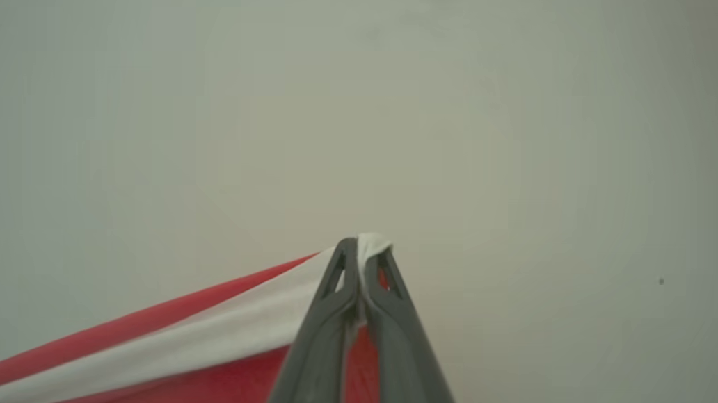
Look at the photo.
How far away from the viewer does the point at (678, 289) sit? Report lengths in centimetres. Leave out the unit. 29.7
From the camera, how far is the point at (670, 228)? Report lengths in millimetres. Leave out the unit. 302
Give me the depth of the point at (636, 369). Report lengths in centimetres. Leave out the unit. 29.9
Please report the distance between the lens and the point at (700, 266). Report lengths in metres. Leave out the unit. 0.293
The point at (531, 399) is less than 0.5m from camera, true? yes
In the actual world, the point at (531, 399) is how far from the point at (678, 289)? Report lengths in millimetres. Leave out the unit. 178
